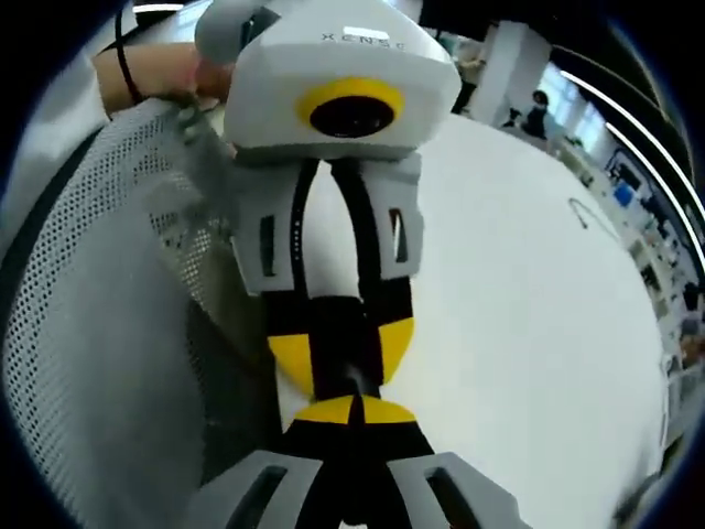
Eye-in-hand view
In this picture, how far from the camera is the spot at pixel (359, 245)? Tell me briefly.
The camera is separated from the spot at pixel (359, 245) by 118 mm.
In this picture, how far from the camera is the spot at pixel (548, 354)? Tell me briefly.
The camera is separated from the spot at pixel (548, 354) by 162 mm.
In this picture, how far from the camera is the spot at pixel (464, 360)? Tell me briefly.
The camera is separated from the spot at pixel (464, 360) by 155 mm.
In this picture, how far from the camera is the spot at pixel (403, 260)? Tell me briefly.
The camera is separated from the spot at pixel (403, 260) by 112 mm.
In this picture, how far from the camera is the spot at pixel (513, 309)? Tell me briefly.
The camera is separated from the spot at pixel (513, 309) by 184 mm.
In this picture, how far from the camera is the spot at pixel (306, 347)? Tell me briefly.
The camera is separated from the spot at pixel (306, 347) by 111 mm.
